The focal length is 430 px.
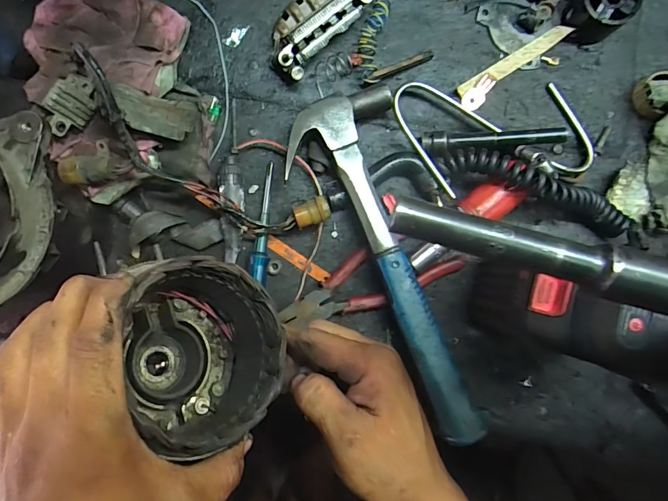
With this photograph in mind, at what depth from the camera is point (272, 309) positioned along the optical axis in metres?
0.277

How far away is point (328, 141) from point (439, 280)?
0.177 meters

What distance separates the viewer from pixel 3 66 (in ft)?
1.379

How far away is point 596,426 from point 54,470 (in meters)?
0.468

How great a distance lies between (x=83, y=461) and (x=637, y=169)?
1.685 feet

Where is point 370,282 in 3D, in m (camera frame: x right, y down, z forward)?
(0.035, 0.031, 0.438)

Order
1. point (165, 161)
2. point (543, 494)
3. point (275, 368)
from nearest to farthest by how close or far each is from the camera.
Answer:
point (275, 368) < point (165, 161) < point (543, 494)

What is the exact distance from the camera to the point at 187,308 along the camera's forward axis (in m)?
0.313

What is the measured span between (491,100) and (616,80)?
12.8 centimetres

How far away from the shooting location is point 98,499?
0.590 ft

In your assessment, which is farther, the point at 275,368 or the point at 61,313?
the point at 275,368

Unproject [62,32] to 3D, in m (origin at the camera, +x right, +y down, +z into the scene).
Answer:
(-0.279, -0.224, 0.403)

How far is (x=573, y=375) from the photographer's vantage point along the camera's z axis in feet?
1.429

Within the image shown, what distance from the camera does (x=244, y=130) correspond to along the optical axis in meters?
0.425

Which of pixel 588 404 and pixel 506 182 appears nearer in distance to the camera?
pixel 506 182

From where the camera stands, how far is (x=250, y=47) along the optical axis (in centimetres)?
42.3

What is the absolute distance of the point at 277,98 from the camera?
0.428 metres

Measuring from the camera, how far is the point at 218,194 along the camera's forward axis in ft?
1.297

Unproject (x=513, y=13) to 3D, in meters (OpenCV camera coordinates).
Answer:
(0.181, -0.242, 0.435)

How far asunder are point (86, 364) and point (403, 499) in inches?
7.28

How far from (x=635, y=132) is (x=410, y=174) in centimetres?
23.0

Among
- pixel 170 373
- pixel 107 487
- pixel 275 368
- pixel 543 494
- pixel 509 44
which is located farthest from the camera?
pixel 543 494

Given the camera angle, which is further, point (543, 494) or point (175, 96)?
point (543, 494)
